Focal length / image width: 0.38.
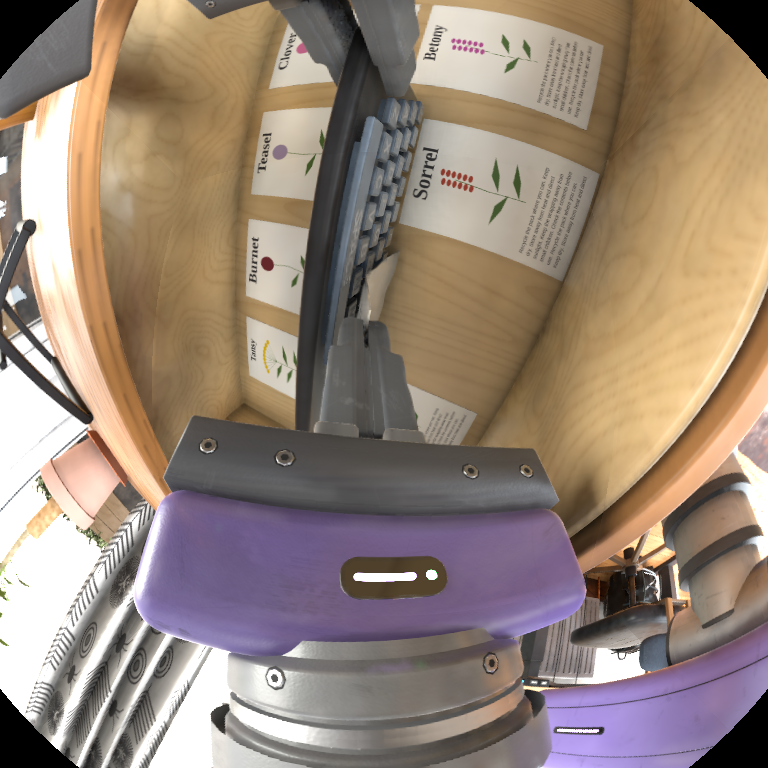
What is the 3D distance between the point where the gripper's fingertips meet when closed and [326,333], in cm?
3.6

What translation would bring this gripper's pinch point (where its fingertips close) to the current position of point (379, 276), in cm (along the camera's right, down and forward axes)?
(0.9, -5.8, 5.8)

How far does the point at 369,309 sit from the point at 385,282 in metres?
0.122

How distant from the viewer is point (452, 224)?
0.709 feet

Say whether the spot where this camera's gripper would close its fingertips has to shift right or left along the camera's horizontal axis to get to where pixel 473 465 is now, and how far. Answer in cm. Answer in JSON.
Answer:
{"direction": "right", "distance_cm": 3.4}

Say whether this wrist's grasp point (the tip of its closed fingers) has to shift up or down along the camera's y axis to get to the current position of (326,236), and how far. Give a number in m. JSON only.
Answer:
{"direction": "up", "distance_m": 0.053}

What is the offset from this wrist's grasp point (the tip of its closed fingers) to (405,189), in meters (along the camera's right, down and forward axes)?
(0.030, -0.144, 0.062)

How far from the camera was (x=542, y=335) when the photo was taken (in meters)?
0.226

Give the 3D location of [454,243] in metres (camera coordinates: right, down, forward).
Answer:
(0.059, -0.118, 0.225)

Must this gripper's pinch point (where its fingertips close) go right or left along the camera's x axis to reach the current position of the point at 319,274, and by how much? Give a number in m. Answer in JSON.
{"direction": "left", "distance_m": 0.022}

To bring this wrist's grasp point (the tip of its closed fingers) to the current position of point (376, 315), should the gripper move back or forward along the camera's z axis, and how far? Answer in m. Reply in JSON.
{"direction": "forward", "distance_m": 0.104}

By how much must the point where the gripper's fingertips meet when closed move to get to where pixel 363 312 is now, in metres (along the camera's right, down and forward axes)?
(0.001, -0.016, 0.000)

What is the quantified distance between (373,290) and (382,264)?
0.021 metres

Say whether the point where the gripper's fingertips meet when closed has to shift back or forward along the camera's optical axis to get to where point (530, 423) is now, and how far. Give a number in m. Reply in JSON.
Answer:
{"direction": "forward", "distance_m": 0.027}

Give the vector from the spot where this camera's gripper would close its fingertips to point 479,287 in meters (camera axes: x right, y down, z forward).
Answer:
(0.094, -0.062, 0.085)

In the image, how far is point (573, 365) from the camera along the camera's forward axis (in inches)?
5.52

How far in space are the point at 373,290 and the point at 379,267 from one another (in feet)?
0.057

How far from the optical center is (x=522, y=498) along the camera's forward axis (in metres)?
0.063

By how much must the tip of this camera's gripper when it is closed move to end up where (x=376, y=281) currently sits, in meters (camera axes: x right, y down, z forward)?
(0.007, -0.052, 0.052)

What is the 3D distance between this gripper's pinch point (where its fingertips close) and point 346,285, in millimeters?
40
